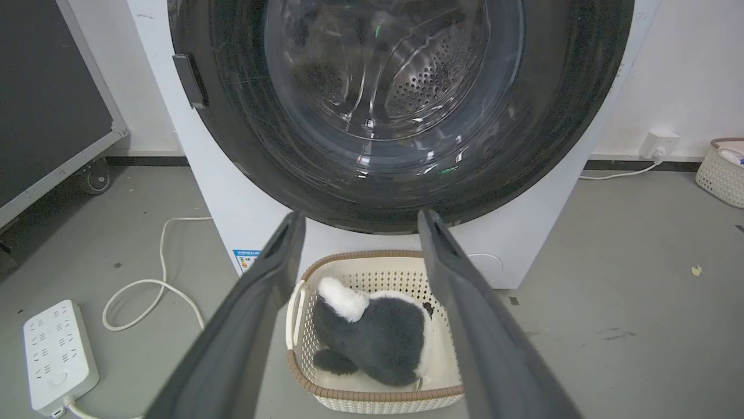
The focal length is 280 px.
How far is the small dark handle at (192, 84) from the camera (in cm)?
29.9
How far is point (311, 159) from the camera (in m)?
0.406
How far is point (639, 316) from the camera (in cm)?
58.3
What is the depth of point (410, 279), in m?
0.551
